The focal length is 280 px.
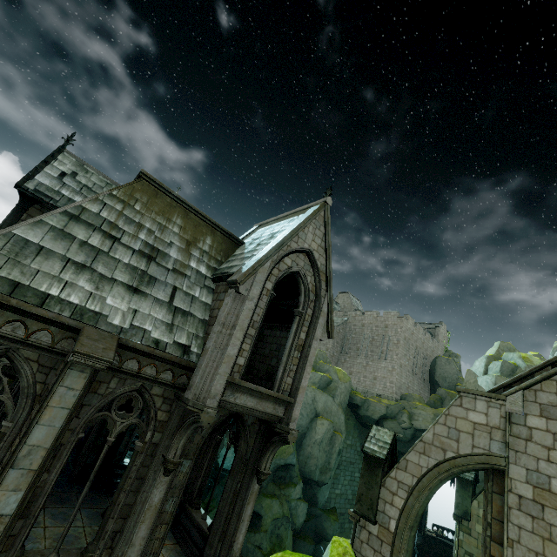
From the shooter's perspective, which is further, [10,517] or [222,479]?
[222,479]

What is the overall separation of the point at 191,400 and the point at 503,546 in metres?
10.7

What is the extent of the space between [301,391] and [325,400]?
69.7 feet

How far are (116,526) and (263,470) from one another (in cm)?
469

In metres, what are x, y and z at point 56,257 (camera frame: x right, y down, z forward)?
(-6.01, -0.58, 7.52)

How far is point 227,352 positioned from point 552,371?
11.2 m

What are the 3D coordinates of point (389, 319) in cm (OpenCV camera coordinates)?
(1655, 616, 4153)

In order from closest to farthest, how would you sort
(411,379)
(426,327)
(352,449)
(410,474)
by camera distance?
(410,474)
(352,449)
(411,379)
(426,327)

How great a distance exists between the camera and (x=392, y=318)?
4125cm

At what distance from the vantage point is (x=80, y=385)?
6.93 metres

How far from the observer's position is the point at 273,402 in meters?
10.1

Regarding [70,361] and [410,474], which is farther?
[410,474]

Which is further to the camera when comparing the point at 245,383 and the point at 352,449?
the point at 352,449

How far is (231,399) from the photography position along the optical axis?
9047 mm

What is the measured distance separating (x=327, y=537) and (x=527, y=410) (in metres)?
25.4

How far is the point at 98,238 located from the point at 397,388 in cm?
3784

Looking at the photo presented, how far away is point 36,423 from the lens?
6.39m

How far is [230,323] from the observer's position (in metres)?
9.23

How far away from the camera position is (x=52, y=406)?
6555mm

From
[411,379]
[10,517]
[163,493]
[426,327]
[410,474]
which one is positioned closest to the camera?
[10,517]

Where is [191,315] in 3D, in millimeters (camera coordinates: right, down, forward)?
(-3106, 1314, 9891)

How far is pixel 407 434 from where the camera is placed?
102 ft

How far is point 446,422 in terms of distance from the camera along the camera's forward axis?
11.1m
